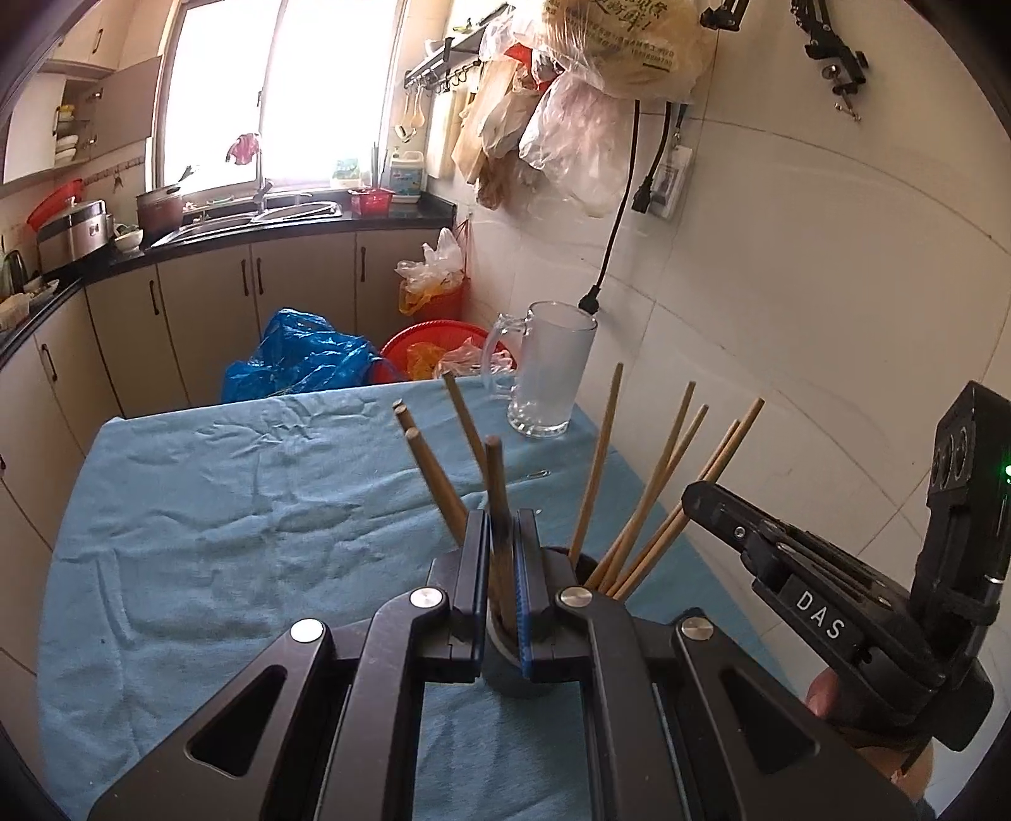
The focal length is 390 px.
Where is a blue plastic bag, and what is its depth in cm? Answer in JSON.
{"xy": [332, 366], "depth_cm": 62.7}
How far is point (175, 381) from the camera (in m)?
1.067
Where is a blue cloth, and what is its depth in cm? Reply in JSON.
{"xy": [212, 528], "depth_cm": 28.2}
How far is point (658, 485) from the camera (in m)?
0.216
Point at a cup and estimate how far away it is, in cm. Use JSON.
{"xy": [560, 331], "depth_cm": 39.4}
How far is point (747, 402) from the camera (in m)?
0.418
